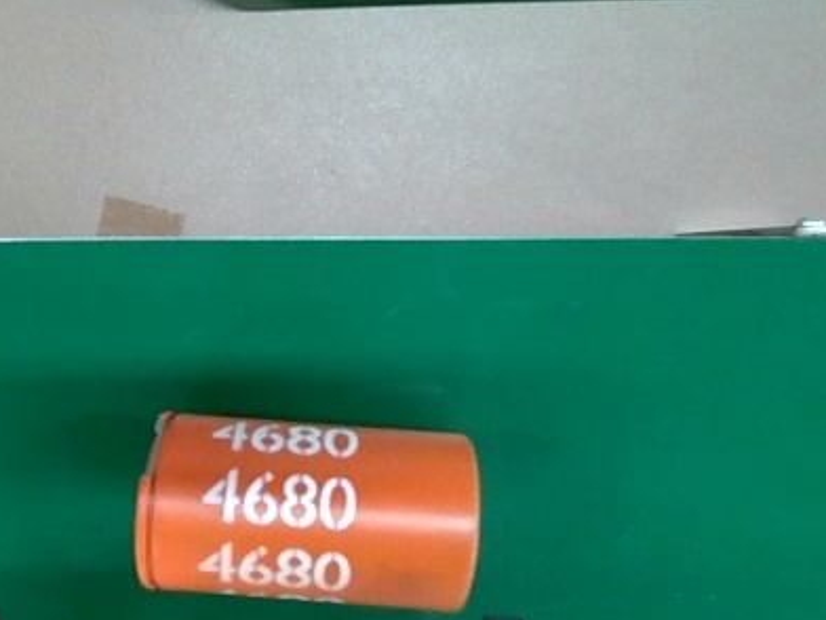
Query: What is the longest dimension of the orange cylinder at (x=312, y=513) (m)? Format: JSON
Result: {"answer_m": 0.072}
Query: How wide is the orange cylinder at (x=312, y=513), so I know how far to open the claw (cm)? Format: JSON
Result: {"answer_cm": 3.8}
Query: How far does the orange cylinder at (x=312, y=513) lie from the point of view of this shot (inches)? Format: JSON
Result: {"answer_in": 6.8}
